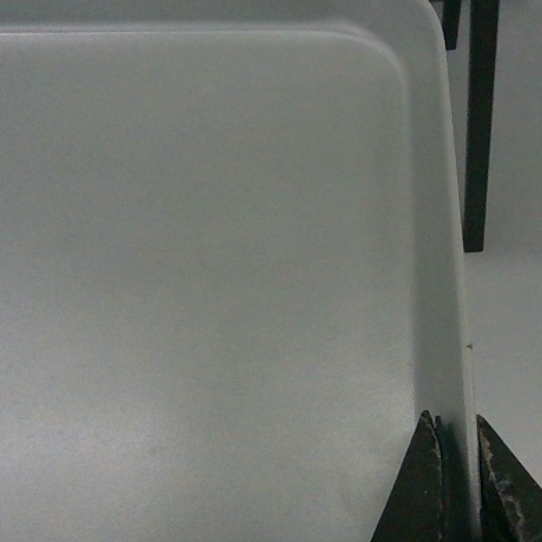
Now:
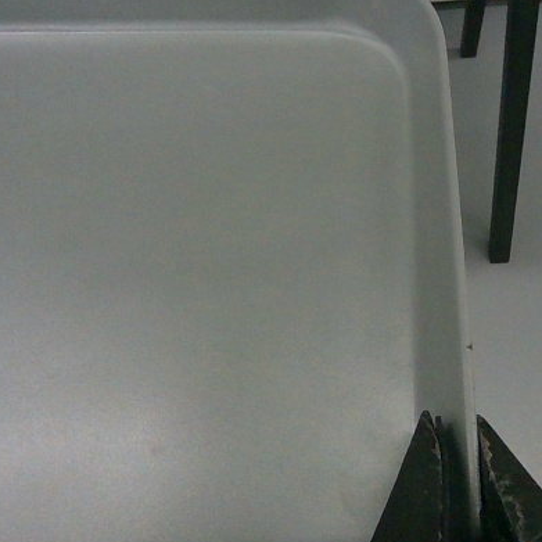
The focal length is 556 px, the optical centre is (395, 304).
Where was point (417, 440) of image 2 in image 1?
on the gripper
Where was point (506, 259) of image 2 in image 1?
[480, 248]
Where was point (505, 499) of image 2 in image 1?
on the gripper
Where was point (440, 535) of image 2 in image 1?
on the gripper
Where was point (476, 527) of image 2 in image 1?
on the gripper
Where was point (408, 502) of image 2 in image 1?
on the gripper
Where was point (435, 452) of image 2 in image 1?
on the gripper
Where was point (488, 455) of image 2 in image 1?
on the gripper
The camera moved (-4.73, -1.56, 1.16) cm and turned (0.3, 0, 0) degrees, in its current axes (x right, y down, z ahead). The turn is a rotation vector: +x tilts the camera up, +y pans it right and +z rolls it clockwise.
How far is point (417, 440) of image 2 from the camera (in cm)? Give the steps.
Same point in image 1: it moves with the camera, so can't triangulate
Estimated depth ≈ 8.7 cm
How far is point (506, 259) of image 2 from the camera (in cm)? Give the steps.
Same point in image 1: (480, 248)
Lens distortion: small
Without the rotation = (480, 248) rotated by (-0.3, 0, 0) degrees = (480, 251)
Parallax in x = 480 - 506 = -26 px
Pixels from centre = 480 - 395 = 85 px
Depth = (focal length * move right - pixels from centre * move ahead) / parallax = (556 * (-4.73) - 85 * 1.16) / (-26) = (-2629.88 - 98.6) / (-26) = -2728.48 / (-26) = 104.9 cm
